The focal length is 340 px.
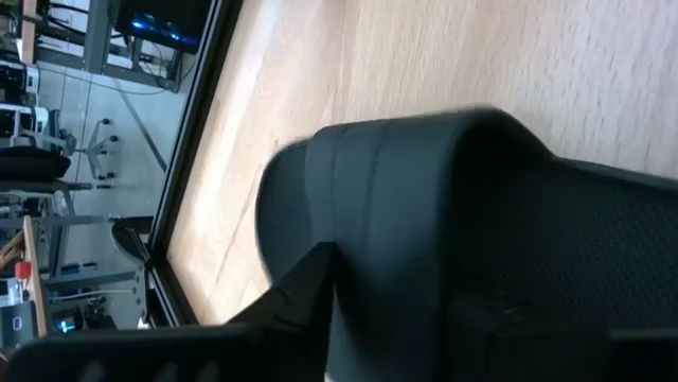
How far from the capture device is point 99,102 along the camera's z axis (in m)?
3.601

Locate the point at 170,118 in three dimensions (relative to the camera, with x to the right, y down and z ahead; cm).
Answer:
(-126.0, -55.6, 250.1)

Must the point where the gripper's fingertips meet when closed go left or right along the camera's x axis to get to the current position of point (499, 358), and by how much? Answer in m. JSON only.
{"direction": "right", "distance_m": 0.017}

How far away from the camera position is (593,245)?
8.9cm

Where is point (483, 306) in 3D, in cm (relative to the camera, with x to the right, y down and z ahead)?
(2.7, 2.2, 6.6)

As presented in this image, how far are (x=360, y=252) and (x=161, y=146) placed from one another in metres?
2.895

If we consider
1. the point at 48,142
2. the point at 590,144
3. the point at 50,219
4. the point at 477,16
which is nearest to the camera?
the point at 590,144

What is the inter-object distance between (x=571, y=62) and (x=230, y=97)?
0.283m

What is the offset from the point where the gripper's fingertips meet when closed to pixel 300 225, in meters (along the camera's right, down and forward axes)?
(-0.026, -0.007, 0.020)

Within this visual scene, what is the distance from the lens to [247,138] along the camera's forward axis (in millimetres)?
310

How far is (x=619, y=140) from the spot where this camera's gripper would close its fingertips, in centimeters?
10.8

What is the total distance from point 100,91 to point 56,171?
3.235ft

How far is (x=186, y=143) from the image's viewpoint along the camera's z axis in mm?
372

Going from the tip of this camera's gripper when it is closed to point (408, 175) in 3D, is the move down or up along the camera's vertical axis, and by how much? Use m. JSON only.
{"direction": "up", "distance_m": 0.023}

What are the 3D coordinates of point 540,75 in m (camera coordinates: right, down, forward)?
(0.089, -0.053, 0.151)

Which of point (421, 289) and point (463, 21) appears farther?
point (463, 21)

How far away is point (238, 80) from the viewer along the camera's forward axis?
32.5 cm

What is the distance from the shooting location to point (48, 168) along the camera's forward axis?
3.042 m

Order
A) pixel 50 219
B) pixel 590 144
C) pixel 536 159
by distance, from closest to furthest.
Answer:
pixel 536 159 < pixel 590 144 < pixel 50 219

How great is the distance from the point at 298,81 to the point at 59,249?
3.862 m

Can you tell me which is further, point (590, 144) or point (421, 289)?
point (590, 144)

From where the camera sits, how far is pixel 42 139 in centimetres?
311.0

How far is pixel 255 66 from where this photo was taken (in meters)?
0.308

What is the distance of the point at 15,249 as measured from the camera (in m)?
2.082

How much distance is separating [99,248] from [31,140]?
117.8cm

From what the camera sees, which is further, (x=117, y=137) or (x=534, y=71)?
(x=117, y=137)

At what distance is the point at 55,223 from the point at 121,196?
0.533 metres
